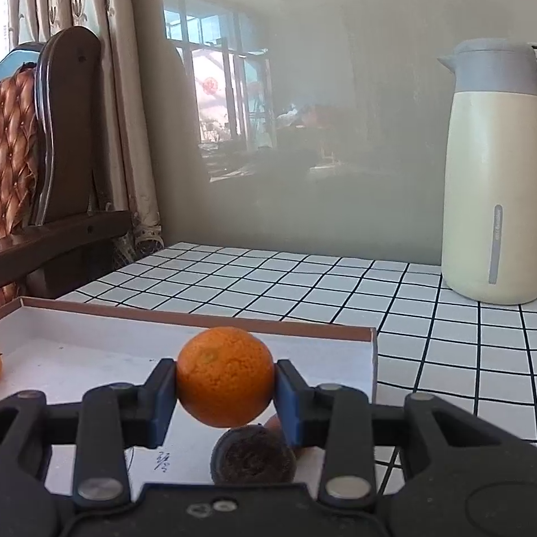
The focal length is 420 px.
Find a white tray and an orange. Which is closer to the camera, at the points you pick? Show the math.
White tray: at (59, 348), depth ≈ 37.2 cm
Orange: at (225, 370), depth ≈ 12.9 cm
Compare the depths: 12.9 < 37.2
Closer: orange
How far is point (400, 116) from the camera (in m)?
0.498
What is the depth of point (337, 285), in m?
0.475
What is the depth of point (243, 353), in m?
0.134
